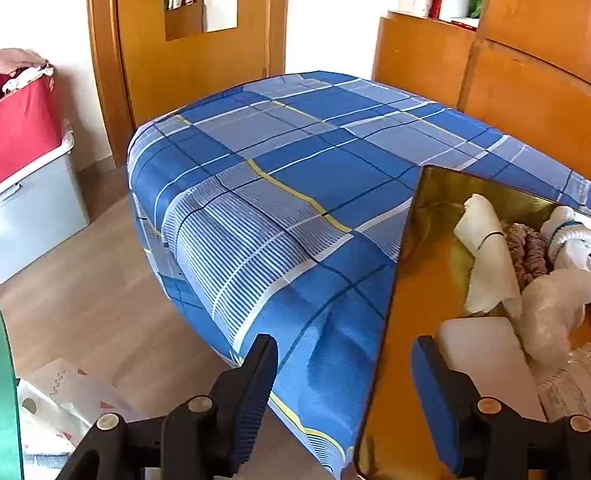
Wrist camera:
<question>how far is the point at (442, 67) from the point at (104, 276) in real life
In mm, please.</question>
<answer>roughly 1114 mm</answer>
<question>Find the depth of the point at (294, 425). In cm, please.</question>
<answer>Maybe 20.6 cm.</answer>
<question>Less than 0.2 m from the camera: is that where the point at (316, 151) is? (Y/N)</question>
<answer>N</answer>
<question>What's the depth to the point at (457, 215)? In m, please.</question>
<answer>Approximately 0.296 m.</answer>
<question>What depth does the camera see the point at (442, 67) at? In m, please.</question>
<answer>Depth: 0.563 m.</answer>
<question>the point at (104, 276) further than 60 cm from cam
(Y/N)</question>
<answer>Y</answer>
